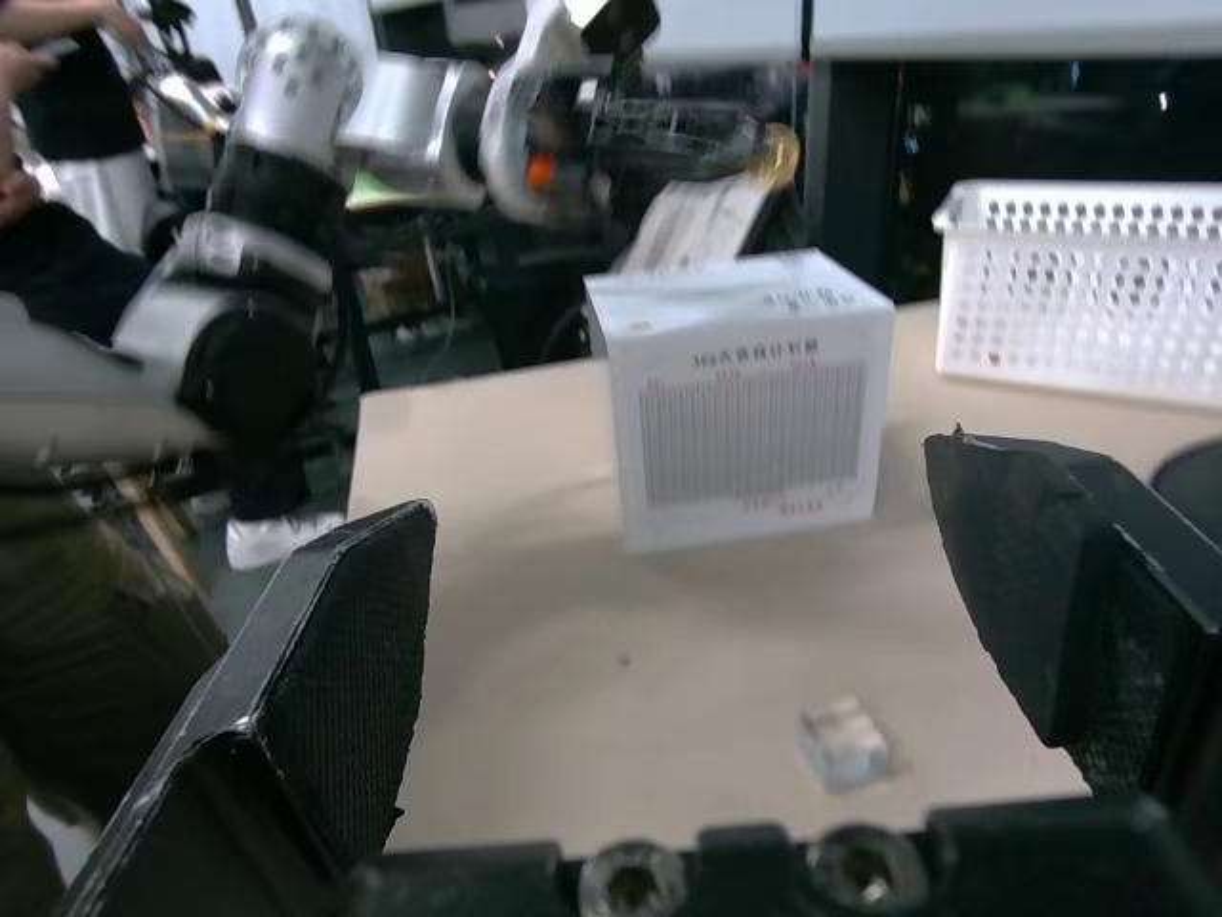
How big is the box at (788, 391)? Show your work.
True size ≈ 15.4 cm
Endpoints: (614, 415), (886, 379)
Size in pixels = √((886 − 614)² + (415 − 379)²) = 274 px
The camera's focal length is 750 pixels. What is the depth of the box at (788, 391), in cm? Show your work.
Depth = focal length × true size / size in pixels = 750 × 15.4 / 274 = 42.2 cm
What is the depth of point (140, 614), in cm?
68.1
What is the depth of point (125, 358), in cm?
32.0
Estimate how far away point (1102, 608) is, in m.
0.07
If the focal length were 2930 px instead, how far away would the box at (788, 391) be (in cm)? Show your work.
Depth = focal length × true size / size in pixels = 2930 × 15.4 / 274 = 164.7 cm
